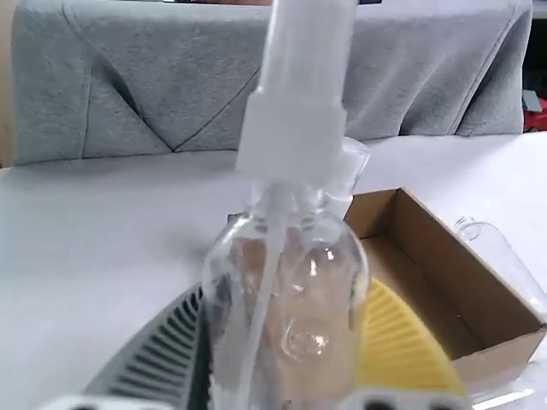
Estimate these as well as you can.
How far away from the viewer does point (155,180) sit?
42.1cm

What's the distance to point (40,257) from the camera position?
33.5cm

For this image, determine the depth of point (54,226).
36.7cm

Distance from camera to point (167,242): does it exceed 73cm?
no

